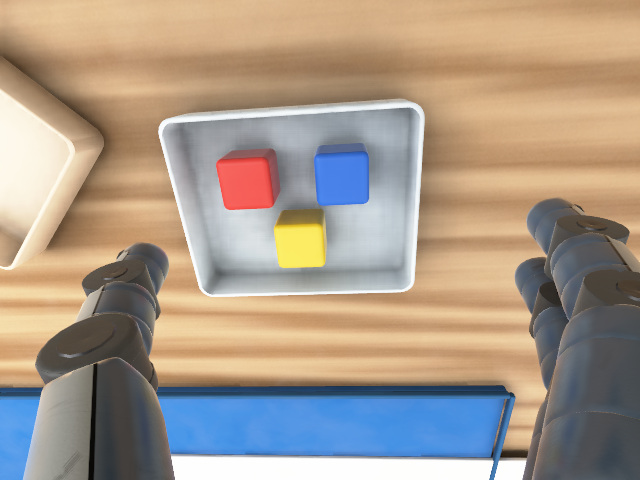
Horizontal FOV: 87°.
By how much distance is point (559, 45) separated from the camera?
206 millimetres

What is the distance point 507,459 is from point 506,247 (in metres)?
0.25

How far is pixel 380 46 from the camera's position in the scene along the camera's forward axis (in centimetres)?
21.1

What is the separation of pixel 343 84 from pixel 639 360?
0.21 m

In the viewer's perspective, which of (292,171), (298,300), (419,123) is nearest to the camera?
(419,123)

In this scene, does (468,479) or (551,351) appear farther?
(468,479)

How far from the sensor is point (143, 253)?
0.12m

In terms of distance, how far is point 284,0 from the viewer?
203mm

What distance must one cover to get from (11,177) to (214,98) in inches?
6.83

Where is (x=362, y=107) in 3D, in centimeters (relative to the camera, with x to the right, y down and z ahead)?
(2.4, -7.6, 19.4)

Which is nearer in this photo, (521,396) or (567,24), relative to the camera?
(567,24)

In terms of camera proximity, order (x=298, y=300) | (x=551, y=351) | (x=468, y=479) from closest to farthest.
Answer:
(x=551, y=351) → (x=298, y=300) → (x=468, y=479)

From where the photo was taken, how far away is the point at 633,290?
0.06m

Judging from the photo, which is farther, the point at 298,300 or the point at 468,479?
the point at 468,479

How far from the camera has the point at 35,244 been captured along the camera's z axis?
0.852 feet

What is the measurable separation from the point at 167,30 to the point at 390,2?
0.14m

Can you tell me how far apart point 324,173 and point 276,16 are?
10.0 centimetres

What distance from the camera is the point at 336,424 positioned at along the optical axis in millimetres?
357

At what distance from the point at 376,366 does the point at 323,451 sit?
0.438 feet

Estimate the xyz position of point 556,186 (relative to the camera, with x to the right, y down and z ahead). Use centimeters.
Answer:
(16.9, -3.8, 24.3)

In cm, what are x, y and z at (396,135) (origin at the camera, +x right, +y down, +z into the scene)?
(5.2, -7.1, 23.1)

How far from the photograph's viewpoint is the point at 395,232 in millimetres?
262

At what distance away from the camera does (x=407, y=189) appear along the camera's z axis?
0.793ft
